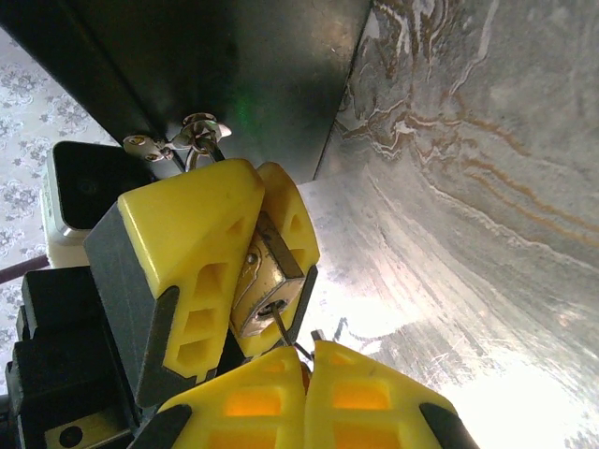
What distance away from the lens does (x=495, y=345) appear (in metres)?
0.084

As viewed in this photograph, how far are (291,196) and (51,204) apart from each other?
11.3cm

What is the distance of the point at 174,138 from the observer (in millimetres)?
131

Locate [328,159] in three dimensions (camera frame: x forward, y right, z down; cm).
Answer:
(19.3, 1.5, -3.4)

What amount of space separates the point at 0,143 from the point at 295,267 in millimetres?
707

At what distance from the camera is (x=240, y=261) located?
10.3cm

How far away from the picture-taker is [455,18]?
6.9cm

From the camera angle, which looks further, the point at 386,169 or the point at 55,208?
the point at 55,208

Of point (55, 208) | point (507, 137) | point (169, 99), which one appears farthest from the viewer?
point (55, 208)

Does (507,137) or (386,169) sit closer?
(507,137)

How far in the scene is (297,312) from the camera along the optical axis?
13.2 cm

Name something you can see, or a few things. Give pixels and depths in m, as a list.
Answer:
- thin key (284, 329): 0.116 m
- padlock (267, 285): 0.100 m

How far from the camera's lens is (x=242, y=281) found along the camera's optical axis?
10.6cm

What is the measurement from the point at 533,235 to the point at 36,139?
73.2 cm

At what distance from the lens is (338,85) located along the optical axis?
135 mm

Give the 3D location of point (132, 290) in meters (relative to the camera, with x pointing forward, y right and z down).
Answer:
(0.098, -0.045, 0.018)

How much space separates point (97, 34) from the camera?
0.082 meters
